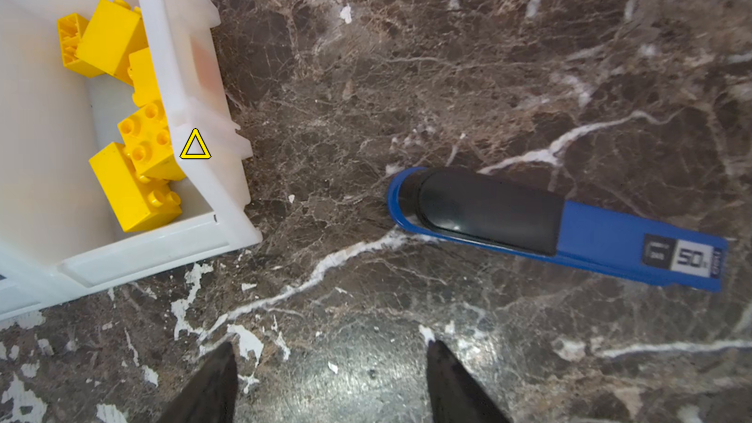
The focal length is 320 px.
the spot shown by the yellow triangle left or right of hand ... left
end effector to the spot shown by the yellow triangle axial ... 6.3 centimeters
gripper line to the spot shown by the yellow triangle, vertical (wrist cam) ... up by 4.1 centimeters
